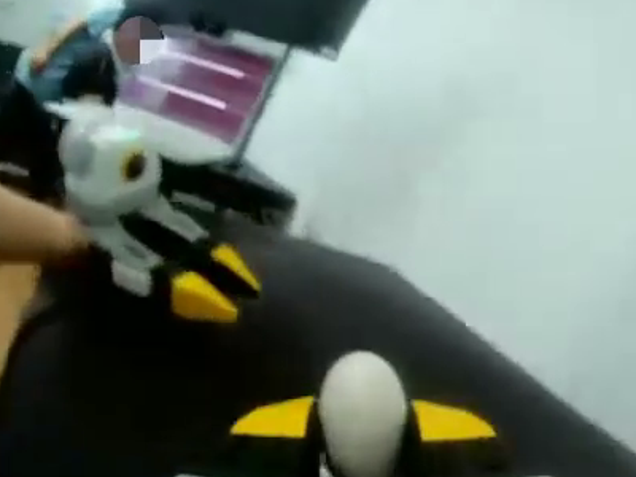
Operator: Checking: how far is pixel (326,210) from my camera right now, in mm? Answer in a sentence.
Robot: Pixel (326,210) sits 1244 mm from the camera.
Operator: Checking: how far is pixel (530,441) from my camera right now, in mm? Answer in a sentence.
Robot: Pixel (530,441) sits 261 mm from the camera.
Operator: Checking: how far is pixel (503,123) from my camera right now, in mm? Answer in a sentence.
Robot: Pixel (503,123) sits 664 mm from the camera.
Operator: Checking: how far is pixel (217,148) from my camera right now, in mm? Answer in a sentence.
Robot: Pixel (217,148) sits 631 mm from the camera.
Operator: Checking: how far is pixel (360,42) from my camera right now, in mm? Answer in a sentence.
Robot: Pixel (360,42) sits 1381 mm from the camera.
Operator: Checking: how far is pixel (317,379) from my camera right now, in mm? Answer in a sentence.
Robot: Pixel (317,379) sits 280 mm from the camera.
